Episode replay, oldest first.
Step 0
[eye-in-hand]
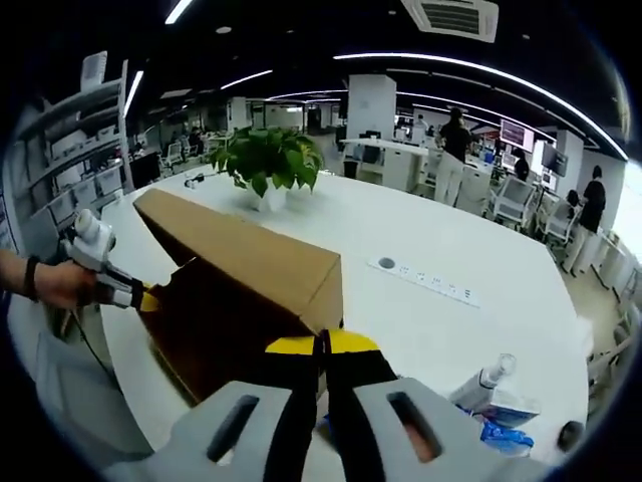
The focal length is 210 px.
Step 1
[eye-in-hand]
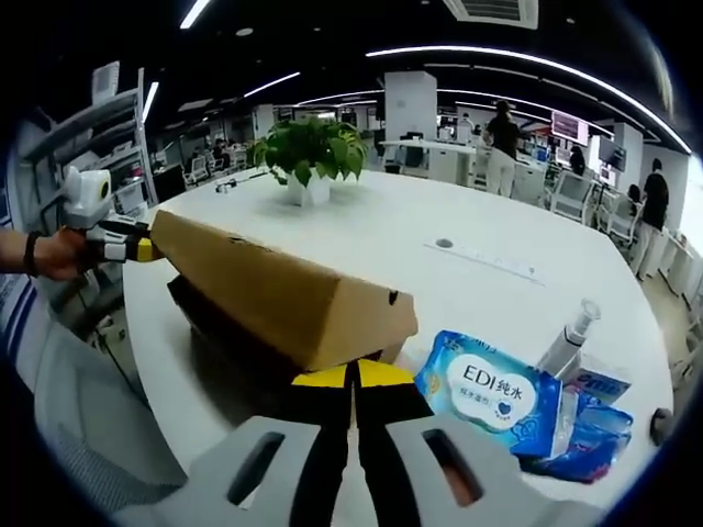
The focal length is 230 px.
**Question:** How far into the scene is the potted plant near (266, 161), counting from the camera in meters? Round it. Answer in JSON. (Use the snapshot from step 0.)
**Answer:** {"answer_m": 0.6}

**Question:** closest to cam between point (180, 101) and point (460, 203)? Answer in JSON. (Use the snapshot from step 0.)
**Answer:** {"answer": "point (460, 203)"}

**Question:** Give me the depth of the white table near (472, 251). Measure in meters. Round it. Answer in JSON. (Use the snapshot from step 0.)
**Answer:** {"answer_m": 0.5}

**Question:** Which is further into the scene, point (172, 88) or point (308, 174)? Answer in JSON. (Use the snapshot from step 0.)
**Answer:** {"answer": "point (172, 88)"}

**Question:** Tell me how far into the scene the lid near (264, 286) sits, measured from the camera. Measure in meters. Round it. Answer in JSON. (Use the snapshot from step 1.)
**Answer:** {"answer_m": 0.1}

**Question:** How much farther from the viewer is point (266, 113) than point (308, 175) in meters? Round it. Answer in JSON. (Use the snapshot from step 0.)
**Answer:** {"answer_m": 4.8}

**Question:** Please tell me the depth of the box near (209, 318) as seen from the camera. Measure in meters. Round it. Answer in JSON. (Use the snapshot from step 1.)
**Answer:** {"answer_m": 0.2}

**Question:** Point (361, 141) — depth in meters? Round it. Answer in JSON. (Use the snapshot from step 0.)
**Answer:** {"answer_m": 3.4}

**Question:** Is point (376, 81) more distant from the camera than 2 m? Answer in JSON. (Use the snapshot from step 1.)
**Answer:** {"answer": true}

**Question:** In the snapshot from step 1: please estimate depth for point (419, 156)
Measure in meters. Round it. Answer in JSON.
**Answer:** {"answer_m": 4.1}

